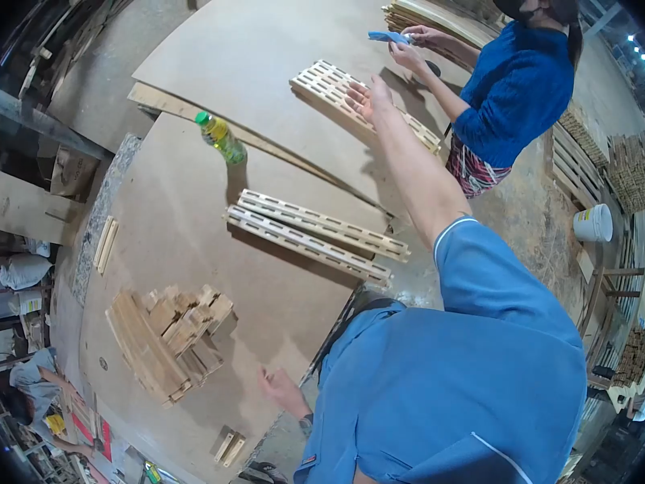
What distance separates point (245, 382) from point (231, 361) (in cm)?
7.2

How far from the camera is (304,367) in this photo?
58.7 centimetres

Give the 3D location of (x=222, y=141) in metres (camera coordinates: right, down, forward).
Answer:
(-0.230, -0.230, 0.500)

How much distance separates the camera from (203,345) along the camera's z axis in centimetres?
51.2

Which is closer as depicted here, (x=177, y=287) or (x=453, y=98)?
(x=453, y=98)

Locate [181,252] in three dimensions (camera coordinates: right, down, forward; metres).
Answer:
(-0.408, 0.030, 0.629)

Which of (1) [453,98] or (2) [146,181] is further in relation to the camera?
(2) [146,181]

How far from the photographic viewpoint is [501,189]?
4.881 ft

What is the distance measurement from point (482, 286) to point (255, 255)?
0.525 meters

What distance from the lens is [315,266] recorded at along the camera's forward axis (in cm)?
61.0

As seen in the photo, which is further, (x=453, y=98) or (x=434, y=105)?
(x=434, y=105)

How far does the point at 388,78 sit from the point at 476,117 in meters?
0.364

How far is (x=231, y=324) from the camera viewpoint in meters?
0.603

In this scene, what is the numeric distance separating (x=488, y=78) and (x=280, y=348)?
804mm

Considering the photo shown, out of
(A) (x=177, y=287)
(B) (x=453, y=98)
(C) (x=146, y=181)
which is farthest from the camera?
(C) (x=146, y=181)

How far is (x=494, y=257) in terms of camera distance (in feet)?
0.683

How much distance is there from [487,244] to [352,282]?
415 millimetres

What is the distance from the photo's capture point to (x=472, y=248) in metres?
0.222

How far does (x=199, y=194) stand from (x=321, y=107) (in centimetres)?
42.8

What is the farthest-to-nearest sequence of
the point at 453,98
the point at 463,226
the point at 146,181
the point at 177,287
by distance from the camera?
the point at 146,181 > the point at 177,287 > the point at 453,98 > the point at 463,226

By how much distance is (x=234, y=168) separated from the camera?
0.626 metres

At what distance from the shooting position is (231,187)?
0.634 m

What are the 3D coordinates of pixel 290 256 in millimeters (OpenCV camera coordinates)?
(-78, 35, 608)
